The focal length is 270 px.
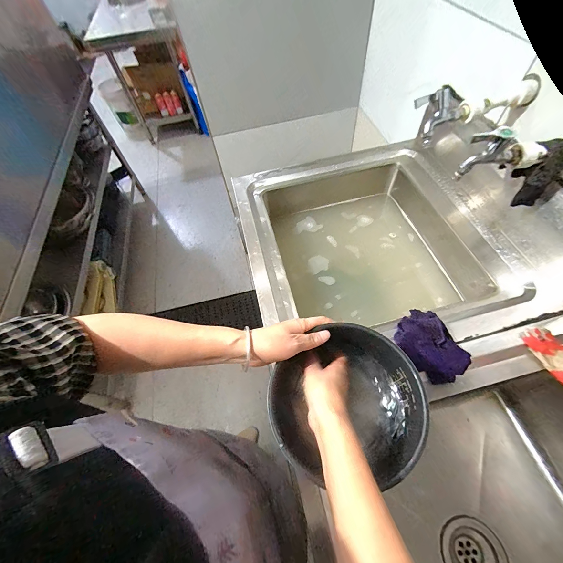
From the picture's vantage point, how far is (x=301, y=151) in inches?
59.11

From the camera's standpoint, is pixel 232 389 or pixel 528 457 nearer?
pixel 528 457

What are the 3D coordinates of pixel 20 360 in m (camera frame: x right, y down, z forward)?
(-0.238, 0.072, 0.247)

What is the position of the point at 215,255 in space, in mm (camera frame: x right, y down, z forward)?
(-469, -188, 1924)

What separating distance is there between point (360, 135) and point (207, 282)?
49.13 inches

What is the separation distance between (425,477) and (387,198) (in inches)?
29.85

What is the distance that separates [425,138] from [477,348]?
41.5cm

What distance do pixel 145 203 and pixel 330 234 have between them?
2.049 m

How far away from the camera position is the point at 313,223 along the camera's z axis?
82.9 centimetres

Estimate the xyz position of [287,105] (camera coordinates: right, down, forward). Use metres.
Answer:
(0.028, -0.769, 1.186)

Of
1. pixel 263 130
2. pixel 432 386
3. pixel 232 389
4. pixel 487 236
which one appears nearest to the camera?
pixel 432 386

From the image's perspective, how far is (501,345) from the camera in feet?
1.605

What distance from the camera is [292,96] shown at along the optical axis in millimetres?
1157

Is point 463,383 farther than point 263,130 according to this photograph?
No

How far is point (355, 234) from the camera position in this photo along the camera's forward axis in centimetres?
80.4

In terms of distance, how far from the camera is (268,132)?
128.8 centimetres

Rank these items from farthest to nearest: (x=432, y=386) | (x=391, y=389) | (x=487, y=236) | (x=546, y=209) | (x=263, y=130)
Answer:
(x=263, y=130)
(x=487, y=236)
(x=546, y=209)
(x=432, y=386)
(x=391, y=389)

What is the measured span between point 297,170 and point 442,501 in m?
0.841

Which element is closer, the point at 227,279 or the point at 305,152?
the point at 305,152

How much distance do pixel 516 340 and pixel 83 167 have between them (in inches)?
87.15

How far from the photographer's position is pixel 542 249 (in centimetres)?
55.2

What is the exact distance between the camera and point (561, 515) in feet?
1.708

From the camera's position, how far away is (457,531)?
20.36 inches
